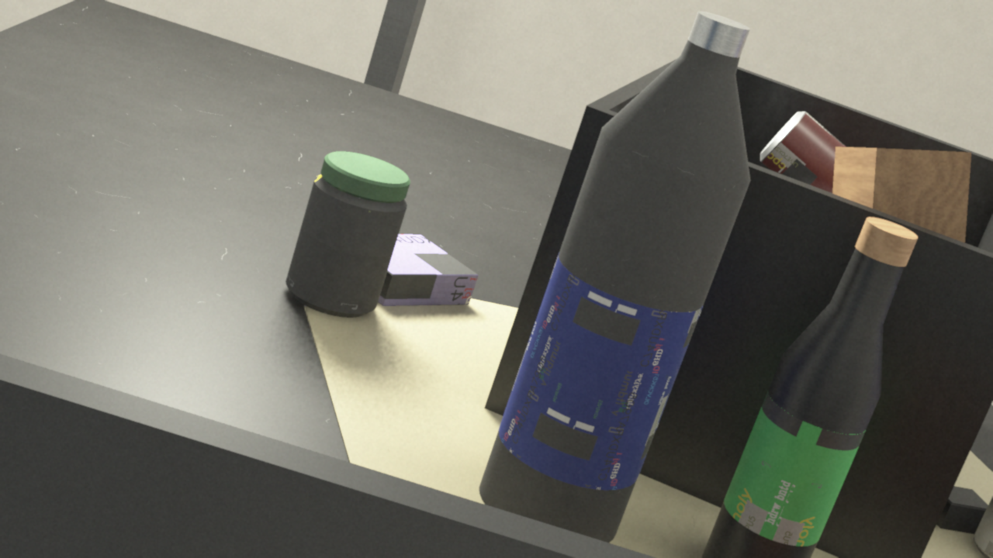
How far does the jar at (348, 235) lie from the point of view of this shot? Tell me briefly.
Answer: I'd estimate 108.9 cm.
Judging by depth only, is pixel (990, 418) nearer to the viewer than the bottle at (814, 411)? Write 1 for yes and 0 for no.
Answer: 0
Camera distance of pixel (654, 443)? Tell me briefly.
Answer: Close to 101.4 cm.
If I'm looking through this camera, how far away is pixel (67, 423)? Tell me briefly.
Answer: It's roughly 56.6 cm from the lens.
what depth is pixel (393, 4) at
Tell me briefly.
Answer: Somewhere near 268.3 cm.
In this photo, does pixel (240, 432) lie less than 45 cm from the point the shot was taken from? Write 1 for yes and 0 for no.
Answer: 0
